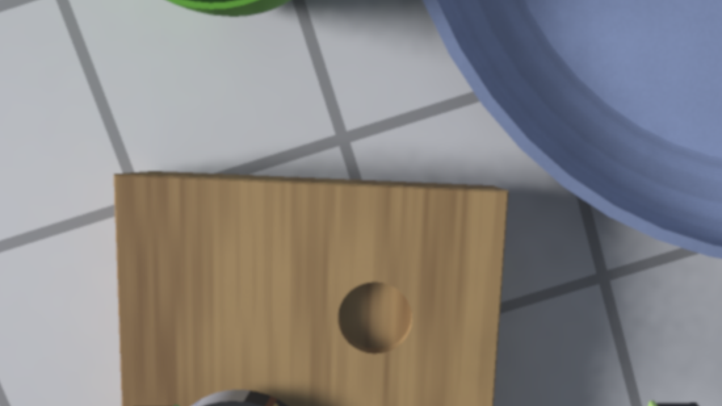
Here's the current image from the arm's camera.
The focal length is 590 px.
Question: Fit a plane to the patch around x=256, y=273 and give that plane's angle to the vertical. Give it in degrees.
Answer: 90 deg

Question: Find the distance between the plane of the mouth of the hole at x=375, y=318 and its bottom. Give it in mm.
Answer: 4 mm

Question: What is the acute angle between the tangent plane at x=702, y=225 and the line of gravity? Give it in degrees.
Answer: 51 deg

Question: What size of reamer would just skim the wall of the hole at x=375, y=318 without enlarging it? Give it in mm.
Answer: 18 mm

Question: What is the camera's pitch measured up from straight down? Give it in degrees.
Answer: 6 deg

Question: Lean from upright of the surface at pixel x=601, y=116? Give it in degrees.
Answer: 70 deg

